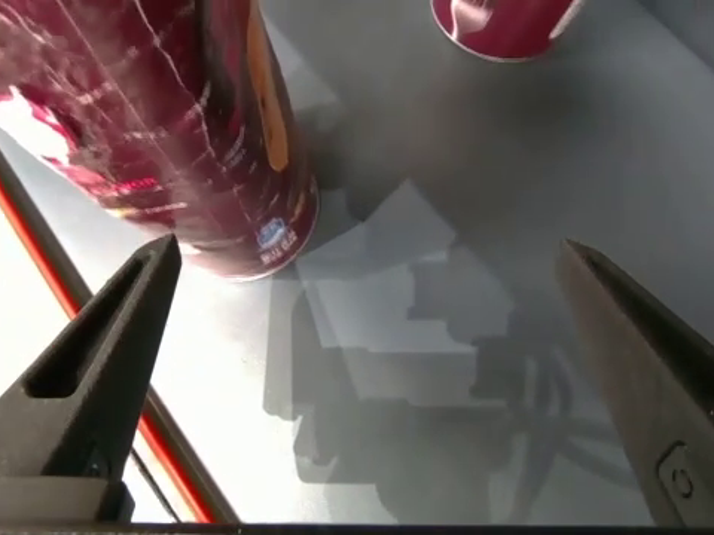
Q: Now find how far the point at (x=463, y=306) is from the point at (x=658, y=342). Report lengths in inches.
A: 5.1 inches
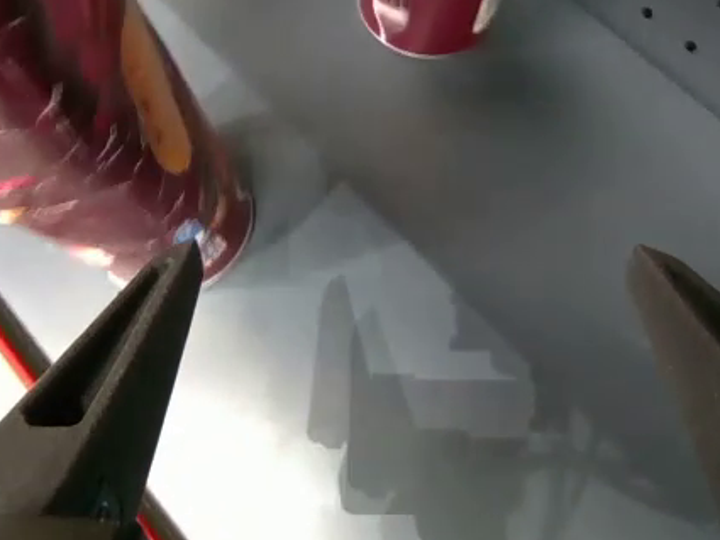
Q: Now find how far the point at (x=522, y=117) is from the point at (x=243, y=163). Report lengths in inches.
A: 5.5 inches
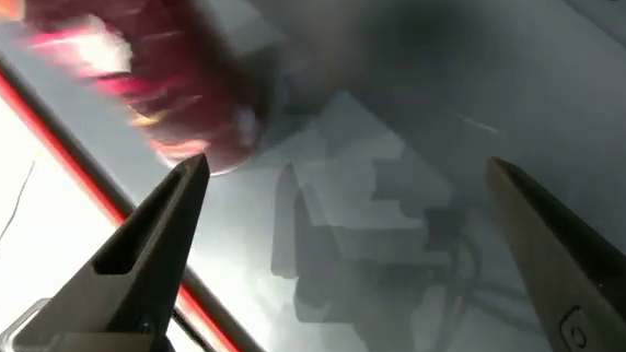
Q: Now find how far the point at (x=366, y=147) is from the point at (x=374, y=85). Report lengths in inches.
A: 1.8 inches
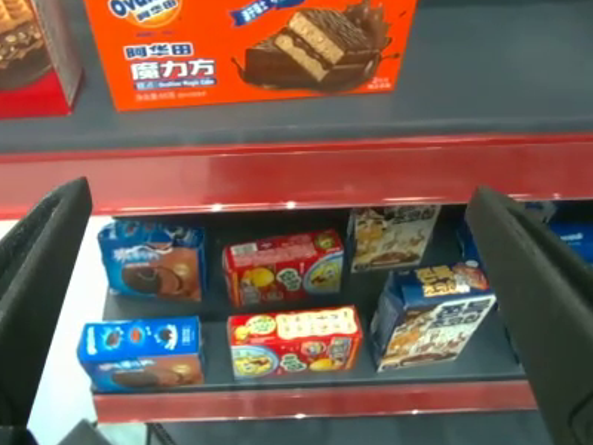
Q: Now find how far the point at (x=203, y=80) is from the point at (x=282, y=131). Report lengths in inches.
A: 2.2 inches
